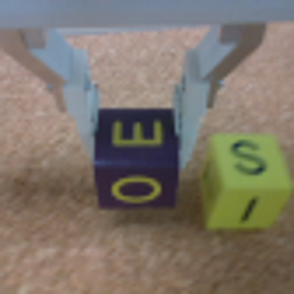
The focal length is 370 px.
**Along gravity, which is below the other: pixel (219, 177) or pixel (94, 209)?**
pixel (94, 209)

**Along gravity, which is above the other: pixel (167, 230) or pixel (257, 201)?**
pixel (257, 201)

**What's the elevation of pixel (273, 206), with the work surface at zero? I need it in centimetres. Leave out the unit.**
2.1

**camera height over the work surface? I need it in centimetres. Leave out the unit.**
16.5

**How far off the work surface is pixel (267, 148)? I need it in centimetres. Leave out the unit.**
3.5

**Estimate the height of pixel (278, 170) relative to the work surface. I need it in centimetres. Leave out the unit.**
3.5

